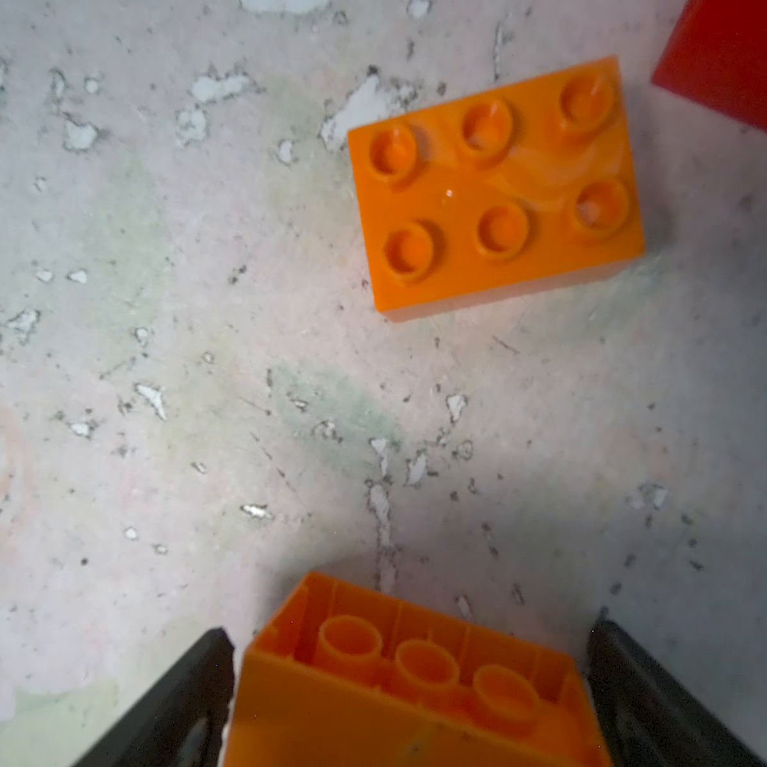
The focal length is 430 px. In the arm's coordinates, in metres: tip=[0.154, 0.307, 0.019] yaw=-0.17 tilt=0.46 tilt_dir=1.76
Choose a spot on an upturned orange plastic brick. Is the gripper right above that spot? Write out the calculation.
Upturned orange plastic brick: at (413, 697)
Going straight down, the gripper lands at: (402, 643)
Offset right in the image: about 0.005 m
Offset up in the image: about 0.001 m
Image right, in the arm's axes = (cos(yaw), sin(yaw)) = (cos(-0.17), sin(-0.17)) = (0.986, -0.169)
Image up, in the arm's axes = (-sin(yaw), cos(yaw)) = (0.169, 0.986)
Move = offset right * image right + offset up * image up = 0.005 * (0.986, -0.169) + 0.001 * (0.169, 0.986) = (0.005, 0.000) m
Target = tip + move = (0.154, 0.307) + (0.005, 0.000) = (0.159, 0.307) m
Length of the move = sqrt(0.005^2 + 0.000^2) = 0.005 m
Lined up (within 0.02 m)? 0.005 < 0.02, so yes
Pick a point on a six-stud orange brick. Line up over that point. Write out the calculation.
Six-stud orange brick: at (499, 193)
Going straight down, the gripper lands at: (402, 643)
Offset right in the image: about 0.019 m
Offset up in the image: about 0.084 m
Image right, in the arm's axes = (cos(yaw), sin(yaw)) = (cos(-0.17), sin(-0.17)) = (0.986, -0.169)
Image up, in the arm's axes = (-sin(yaw), cos(yaw)) = (0.169, 0.986)
Move = offset right * image right + offset up * image up = 0.019 * (0.986, -0.169) + 0.084 * (0.169, 0.986) = (0.033, 0.080) m
Target = tip + move = (0.154, 0.307) + (0.033, 0.080) = (0.187, 0.387) m
Length of the move = sqrt(0.033^2 + 0.080^2) = 0.087 m
Lined up before moving (within 0.02 m)? 0.087 >= 0.02, so no
